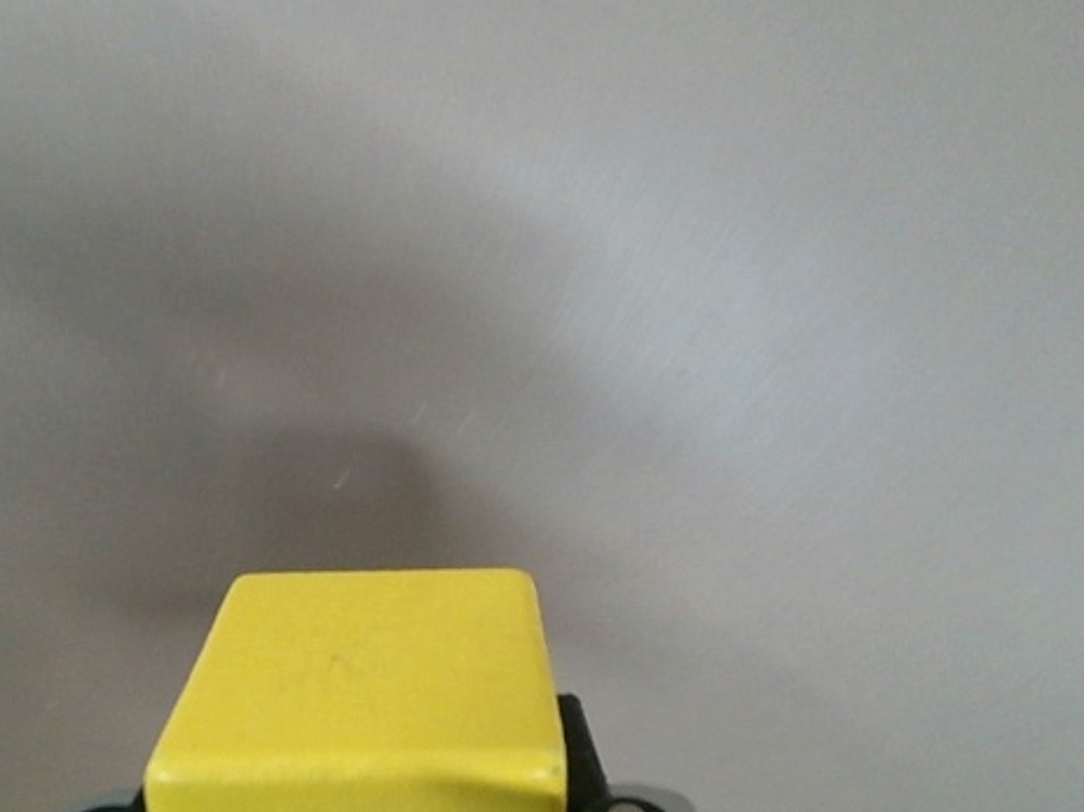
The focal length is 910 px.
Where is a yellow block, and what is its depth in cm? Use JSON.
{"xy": [357, 778], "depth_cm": 10.5}
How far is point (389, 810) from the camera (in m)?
0.106
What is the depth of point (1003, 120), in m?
0.210
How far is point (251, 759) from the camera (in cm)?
10.8
